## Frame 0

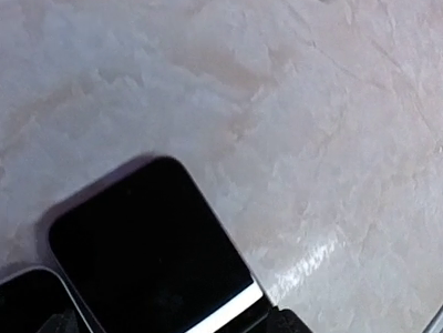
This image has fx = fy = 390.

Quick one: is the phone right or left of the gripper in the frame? left
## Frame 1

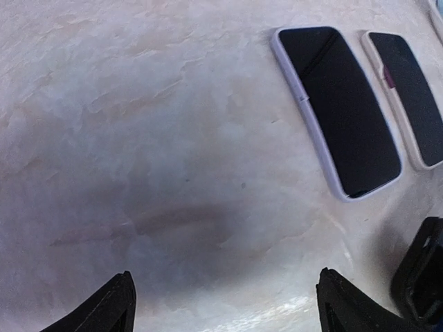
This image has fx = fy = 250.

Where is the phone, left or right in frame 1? right
